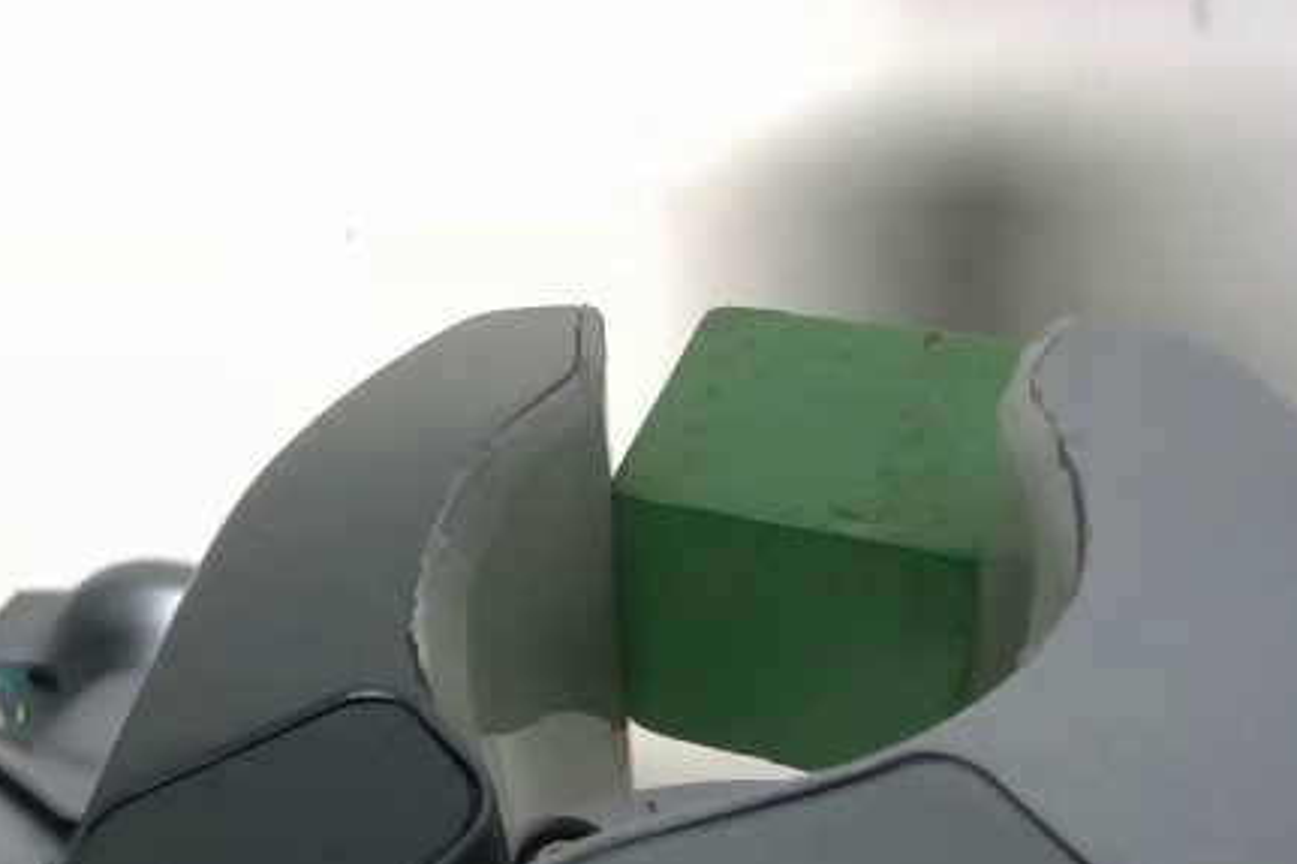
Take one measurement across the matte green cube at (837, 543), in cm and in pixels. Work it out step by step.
Physical span ≈ 3.4 cm
Edge pixels: (614, 509), (977, 565)
Span in pixels = √((977 − 614)² + (565 − 509)²) = 367 px
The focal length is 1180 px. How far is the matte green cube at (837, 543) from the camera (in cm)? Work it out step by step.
Distance from the camera = focal length × physical span ÷ span in pixels = 1180 × 3.4 ÷ 367 = 10.9 cm
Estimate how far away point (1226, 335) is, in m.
0.253
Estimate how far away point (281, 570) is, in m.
0.085
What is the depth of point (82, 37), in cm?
27.4
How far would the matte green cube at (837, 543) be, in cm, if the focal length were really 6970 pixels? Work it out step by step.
Distance from the camera = focal length × physical span ÷ span in pixels = 6970 × 3.4 ÷ 367 = 64.6 cm
